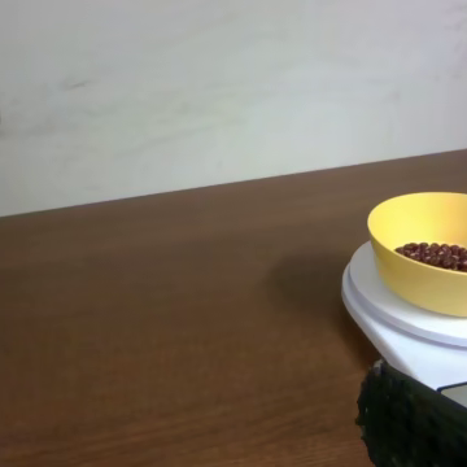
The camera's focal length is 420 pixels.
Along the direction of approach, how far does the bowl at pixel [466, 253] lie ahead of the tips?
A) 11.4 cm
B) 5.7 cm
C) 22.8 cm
C) 22.8 cm
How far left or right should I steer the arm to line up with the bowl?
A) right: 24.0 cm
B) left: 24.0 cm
A) right: 24.0 cm
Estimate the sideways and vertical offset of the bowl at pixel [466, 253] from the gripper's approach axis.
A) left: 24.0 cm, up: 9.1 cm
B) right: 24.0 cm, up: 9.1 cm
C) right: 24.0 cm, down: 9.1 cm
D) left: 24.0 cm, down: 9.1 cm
C) right: 24.0 cm, down: 9.1 cm
